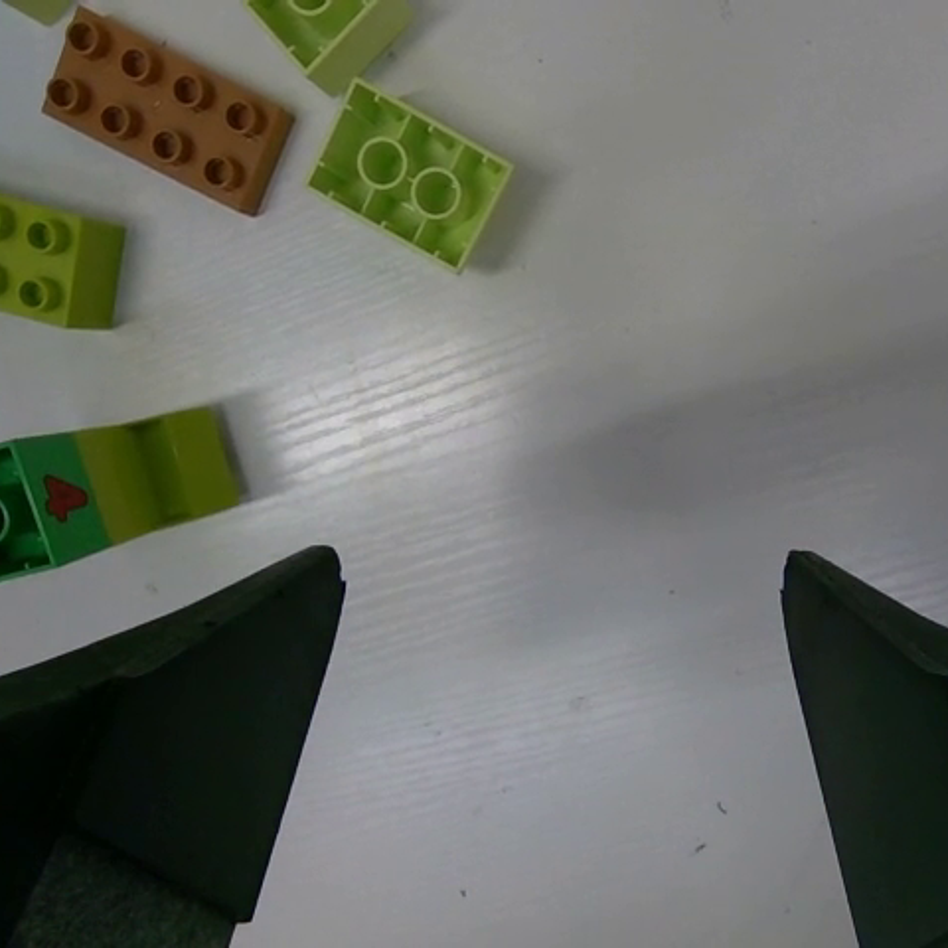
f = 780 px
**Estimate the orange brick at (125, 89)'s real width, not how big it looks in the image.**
31 mm

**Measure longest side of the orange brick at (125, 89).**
65 mm

